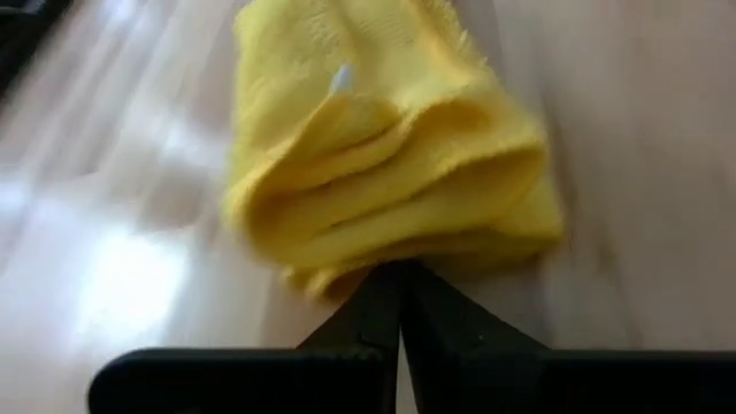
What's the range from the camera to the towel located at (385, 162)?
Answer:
3 inches
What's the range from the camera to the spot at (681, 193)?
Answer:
4 inches
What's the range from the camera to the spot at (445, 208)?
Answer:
3 inches
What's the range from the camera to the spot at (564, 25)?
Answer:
5 inches
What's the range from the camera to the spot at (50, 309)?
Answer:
6 inches
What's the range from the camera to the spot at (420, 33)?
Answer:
4 inches
